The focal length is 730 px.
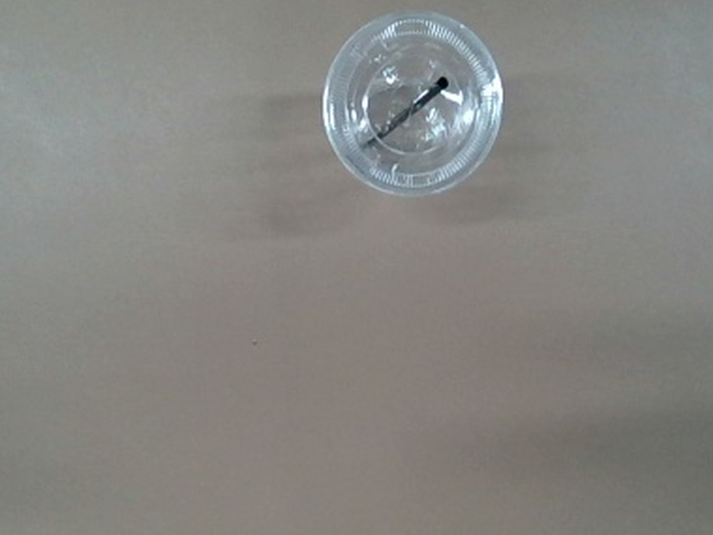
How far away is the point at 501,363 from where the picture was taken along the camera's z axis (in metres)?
0.569

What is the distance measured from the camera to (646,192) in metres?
0.555

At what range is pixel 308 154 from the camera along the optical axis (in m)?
0.551

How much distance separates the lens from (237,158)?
551mm

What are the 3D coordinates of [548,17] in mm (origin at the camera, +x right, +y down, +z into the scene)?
(137, -178, 542)

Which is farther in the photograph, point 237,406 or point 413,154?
point 237,406

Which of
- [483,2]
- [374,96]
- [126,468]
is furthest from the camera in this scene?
[126,468]

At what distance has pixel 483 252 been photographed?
22.04 inches

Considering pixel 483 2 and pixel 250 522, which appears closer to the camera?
pixel 483 2

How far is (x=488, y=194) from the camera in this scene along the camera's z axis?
55.5 cm

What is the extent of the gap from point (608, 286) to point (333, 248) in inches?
8.38

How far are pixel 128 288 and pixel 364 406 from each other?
0.681 ft

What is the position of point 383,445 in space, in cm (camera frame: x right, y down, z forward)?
(2.2, 14.4, 57.6)

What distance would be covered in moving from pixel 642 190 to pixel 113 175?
398 mm

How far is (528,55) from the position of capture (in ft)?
1.787

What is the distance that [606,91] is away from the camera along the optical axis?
0.547 metres

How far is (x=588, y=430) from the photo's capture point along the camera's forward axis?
0.574 metres

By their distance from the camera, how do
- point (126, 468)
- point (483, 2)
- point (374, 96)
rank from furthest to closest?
1. point (126, 468)
2. point (483, 2)
3. point (374, 96)

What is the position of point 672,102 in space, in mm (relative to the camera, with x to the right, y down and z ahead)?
(230, -119, 549)

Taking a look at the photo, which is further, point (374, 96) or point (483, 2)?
point (483, 2)

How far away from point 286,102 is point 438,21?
0.171 meters

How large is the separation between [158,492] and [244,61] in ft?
1.140

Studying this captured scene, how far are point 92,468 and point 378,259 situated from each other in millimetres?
289
